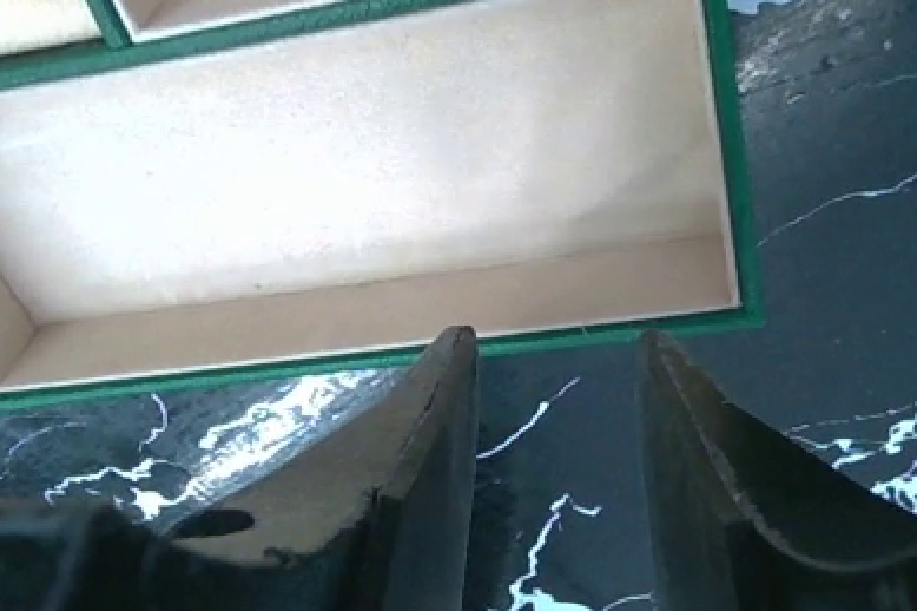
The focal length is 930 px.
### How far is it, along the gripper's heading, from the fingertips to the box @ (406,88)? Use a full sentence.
The box @ (406,88) lies ahead of the gripper tips, along the gripper axis, by 1.5 inches.

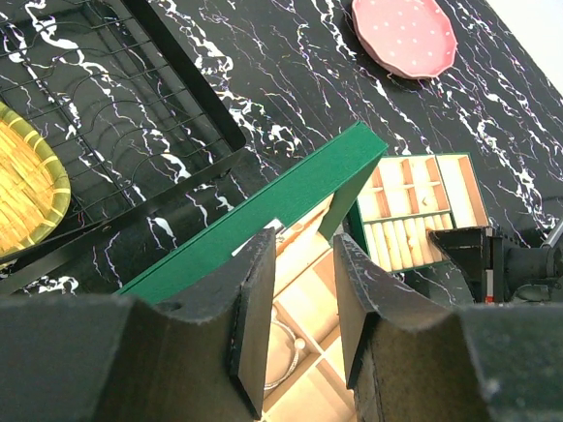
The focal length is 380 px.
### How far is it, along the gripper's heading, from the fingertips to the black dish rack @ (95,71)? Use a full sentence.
The black dish rack @ (95,71) lies ahead of the gripper tips, along the gripper axis, by 11.6 inches.

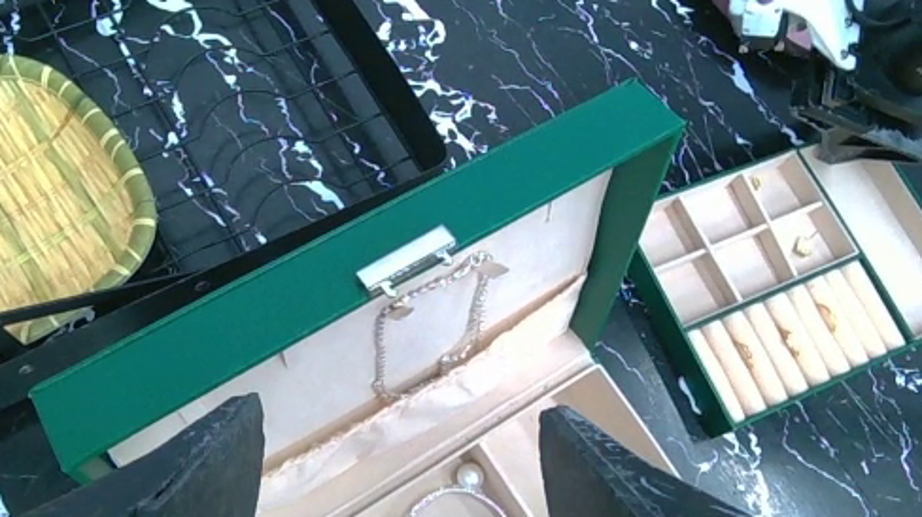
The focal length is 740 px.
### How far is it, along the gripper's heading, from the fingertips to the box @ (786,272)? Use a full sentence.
The box @ (786,272) lies ahead of the gripper tips, along the gripper axis, by 10.4 inches.

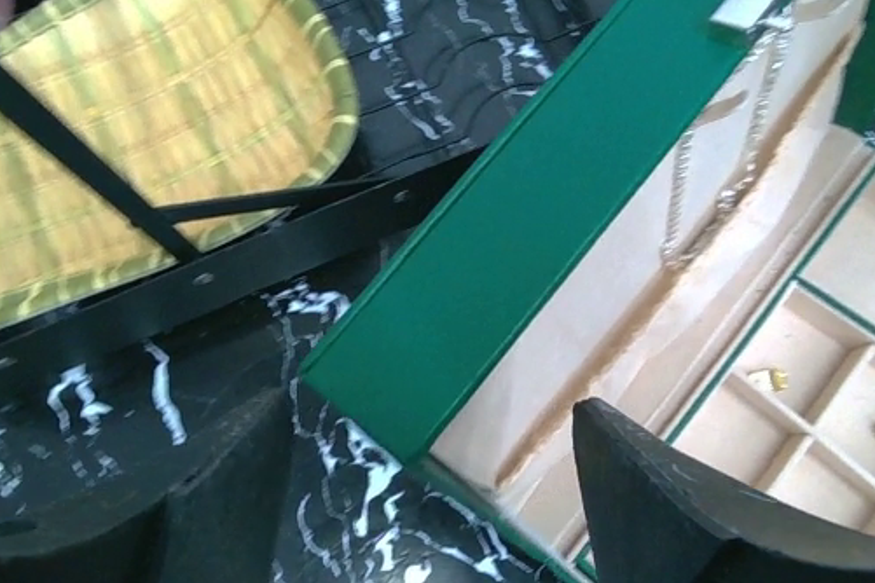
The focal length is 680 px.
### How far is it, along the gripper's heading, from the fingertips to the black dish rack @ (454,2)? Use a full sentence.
The black dish rack @ (454,2) lies ahead of the gripper tips, along the gripper axis, by 12.5 inches.

